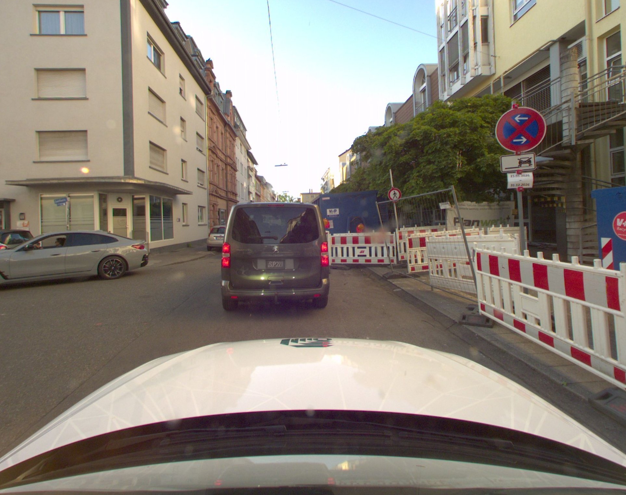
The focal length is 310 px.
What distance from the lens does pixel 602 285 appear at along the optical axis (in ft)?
8.79

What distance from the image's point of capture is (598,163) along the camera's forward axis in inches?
400

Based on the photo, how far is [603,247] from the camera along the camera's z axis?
13.6 feet

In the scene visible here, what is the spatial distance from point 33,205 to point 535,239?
2216 centimetres

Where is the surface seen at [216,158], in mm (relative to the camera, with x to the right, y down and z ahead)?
(-9135, -8245, 28596)

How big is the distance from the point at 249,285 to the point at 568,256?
158 inches

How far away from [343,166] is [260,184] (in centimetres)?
2101

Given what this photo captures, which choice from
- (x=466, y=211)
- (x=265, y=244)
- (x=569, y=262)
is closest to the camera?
(x=569, y=262)

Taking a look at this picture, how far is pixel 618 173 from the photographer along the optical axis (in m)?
9.81

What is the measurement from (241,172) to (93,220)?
31.1 metres

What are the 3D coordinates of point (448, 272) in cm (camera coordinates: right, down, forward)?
(258, 44, 621)

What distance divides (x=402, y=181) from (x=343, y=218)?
2446mm

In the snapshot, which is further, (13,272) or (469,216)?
(469,216)

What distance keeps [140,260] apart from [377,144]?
8.42 meters

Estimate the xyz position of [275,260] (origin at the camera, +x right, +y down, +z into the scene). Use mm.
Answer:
(-627, 197, 5164)

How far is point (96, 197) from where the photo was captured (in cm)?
1328

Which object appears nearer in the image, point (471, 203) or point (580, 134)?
point (580, 134)

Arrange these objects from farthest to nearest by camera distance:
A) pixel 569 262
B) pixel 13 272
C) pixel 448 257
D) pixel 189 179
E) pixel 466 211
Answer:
pixel 189 179 → pixel 466 211 → pixel 13 272 → pixel 448 257 → pixel 569 262

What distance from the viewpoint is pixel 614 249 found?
3975 mm

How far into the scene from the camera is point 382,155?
1039 cm

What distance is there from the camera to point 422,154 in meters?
10.5

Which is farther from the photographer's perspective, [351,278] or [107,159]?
[107,159]

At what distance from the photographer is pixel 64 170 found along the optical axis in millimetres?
13017
